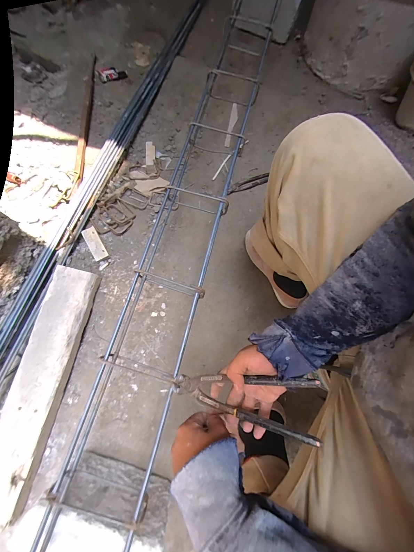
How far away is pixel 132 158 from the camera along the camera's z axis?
824 mm

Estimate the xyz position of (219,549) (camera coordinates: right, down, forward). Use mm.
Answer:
(10, 222, 188)

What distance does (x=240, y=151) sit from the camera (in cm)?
63.0

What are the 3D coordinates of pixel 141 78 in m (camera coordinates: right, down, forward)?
(-0.253, -0.758, 0.889)

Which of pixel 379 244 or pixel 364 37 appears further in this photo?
pixel 364 37

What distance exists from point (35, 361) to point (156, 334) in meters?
0.292

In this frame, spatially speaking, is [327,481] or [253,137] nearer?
[327,481]

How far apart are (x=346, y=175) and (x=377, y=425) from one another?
0.291m

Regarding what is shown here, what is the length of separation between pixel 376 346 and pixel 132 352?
1.825ft

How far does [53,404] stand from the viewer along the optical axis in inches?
22.12

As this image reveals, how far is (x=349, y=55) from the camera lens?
0.851m

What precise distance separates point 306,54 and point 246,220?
801 millimetres

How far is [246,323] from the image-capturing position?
666mm

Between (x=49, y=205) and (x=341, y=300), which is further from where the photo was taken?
(x=49, y=205)

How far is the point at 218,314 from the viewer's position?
67.2 centimetres

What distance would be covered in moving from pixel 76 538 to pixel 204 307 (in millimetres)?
497

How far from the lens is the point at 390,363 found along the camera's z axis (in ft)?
0.940

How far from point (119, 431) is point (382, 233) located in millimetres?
698

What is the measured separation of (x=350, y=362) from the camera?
0.373 meters

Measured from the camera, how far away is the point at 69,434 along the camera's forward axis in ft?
1.906

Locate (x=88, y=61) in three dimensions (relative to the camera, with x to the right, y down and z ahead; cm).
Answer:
(-43.2, -78.6, 84.9)

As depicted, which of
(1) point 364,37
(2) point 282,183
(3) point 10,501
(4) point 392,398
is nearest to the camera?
(4) point 392,398

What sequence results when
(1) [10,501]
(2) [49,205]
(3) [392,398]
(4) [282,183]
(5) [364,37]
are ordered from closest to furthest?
1. (3) [392,398]
2. (4) [282,183]
3. (1) [10,501]
4. (2) [49,205]
5. (5) [364,37]
